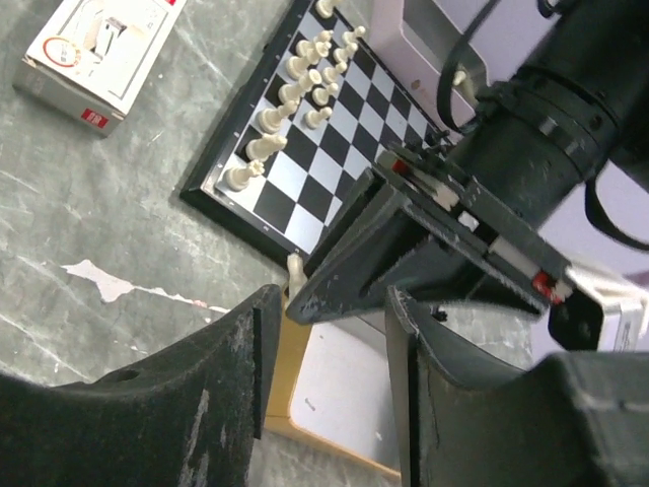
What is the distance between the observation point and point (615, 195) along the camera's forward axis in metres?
0.63

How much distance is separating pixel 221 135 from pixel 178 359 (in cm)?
26.3

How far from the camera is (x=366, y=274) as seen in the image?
0.20 m

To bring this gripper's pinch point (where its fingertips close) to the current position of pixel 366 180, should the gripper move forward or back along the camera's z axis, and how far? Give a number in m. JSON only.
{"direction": "forward", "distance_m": 0.066}

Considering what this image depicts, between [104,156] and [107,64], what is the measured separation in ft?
0.18

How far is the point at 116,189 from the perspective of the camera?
27.8cm

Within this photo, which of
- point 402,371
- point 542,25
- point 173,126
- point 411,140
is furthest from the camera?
point 542,25

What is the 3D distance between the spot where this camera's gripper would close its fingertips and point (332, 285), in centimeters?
5.5

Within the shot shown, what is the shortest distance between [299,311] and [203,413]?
132 millimetres

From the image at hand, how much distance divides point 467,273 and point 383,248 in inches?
1.74

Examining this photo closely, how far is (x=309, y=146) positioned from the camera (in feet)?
1.24

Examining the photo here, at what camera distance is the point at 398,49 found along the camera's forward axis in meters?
0.48

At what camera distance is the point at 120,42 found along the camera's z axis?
10.36 inches

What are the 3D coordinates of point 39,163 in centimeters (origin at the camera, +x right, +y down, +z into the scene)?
(-15.9, -4.5, 25.3)

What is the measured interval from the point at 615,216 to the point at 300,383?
544 millimetres

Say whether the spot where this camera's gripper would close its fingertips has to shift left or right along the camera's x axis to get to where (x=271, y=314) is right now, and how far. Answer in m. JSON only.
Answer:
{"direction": "left", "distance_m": 0.019}

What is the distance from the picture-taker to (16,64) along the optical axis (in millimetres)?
257

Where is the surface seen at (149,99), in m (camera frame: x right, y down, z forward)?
(-0.120, -0.099, 0.307)

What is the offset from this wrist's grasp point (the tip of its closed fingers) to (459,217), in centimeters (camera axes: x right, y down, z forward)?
(5.4, -2.9, 3.1)

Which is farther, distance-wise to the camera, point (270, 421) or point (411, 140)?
point (411, 140)

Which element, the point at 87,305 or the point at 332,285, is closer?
the point at 332,285

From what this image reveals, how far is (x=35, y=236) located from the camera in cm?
24.4

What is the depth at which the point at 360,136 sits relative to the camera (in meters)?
0.43

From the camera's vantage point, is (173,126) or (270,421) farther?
(173,126)

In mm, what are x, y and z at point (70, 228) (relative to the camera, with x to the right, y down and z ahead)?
(-144, -8, 256)

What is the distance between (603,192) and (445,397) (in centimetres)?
71.6

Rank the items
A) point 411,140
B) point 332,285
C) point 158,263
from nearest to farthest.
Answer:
point 332,285, point 158,263, point 411,140
